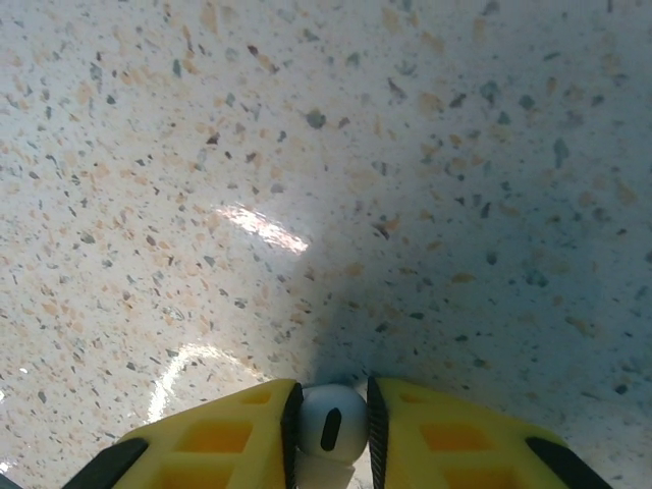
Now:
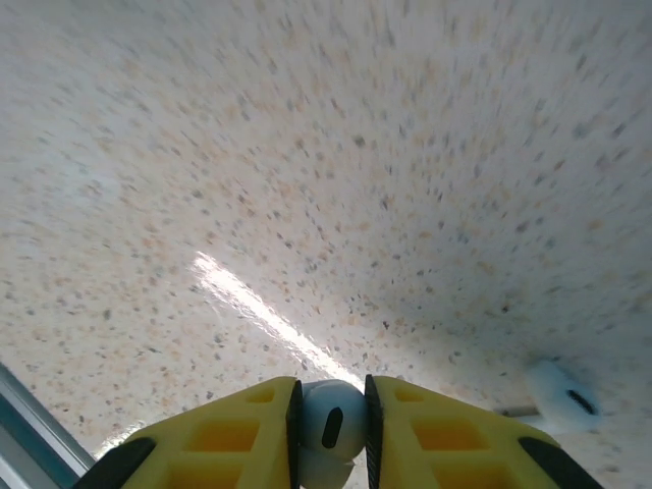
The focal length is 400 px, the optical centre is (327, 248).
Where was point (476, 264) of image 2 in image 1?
[563, 321]
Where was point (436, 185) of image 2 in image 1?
[476, 189]
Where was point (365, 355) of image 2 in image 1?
hidden
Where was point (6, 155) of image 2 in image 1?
out of view
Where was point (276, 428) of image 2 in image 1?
on the gripper
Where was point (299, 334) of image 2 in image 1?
hidden
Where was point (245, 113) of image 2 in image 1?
[107, 95]
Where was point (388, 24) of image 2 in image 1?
out of view
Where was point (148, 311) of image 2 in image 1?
[87, 392]
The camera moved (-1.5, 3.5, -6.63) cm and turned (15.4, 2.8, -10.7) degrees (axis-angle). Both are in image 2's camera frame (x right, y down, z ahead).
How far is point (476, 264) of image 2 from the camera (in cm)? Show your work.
In image 1: (563, 321)
Lens distortion: small
With the camera's turn undone = (563, 321) rotated by (-15.4, -2.8, 10.7) degrees = (531, 483)
Disparity in y = 483 - 264 = 219 px
Pixels from centre = 483 - 248 = 235 px
Depth = (focal length × move down - pixels from centre × move ahead) / disparity = (400 × 3.5 - 235 × (-6.63)) / 219 = (1400 - (-1558.05)) / 219 = 2958.05 / 219 = 13.5 cm
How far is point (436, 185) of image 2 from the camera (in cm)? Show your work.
In image 1: (476, 189)
Lens distortion: small
With the camera's turn undone = (476, 189) rotated by (-15.4, -2.8, 10.7) degrees = (453, 323)
Disparity in y = 323 - 185 = 138 px
Pixels from centre = 323 - 248 = 75 px
Depth = (focal length × move down - pixels from centre × move ahead) / disparity = (400 × 3.5 - 75 × (-6.63)) / 138 = (1400 - (-497.25)) / 138 = 1897.25 / 138 = 13.7 cm
